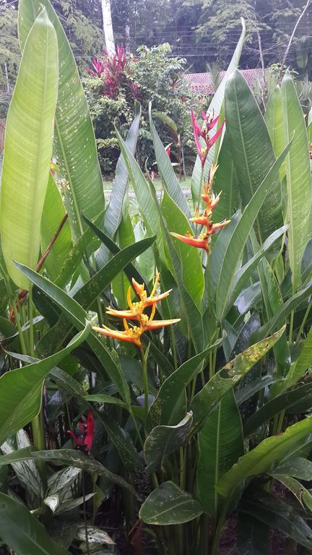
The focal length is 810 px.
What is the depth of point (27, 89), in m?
2.35
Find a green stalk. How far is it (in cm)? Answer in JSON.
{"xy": [40, 417], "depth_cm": 279.7}
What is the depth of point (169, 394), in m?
2.53
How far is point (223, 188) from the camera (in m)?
3.17
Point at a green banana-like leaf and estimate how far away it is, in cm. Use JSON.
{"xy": [217, 110], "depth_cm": 342.9}
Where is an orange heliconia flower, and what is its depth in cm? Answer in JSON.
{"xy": [205, 217], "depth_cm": 249.8}
